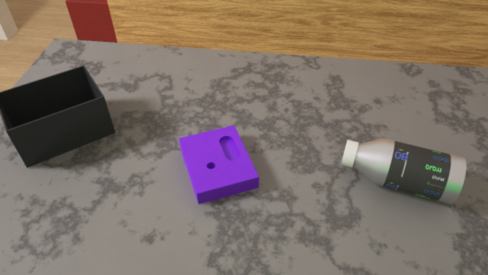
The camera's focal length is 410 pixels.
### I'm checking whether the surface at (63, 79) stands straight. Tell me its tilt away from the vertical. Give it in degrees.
0

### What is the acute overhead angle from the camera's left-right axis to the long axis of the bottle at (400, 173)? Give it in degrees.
21

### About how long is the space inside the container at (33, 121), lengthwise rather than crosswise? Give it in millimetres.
109

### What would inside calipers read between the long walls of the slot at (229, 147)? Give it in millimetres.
18

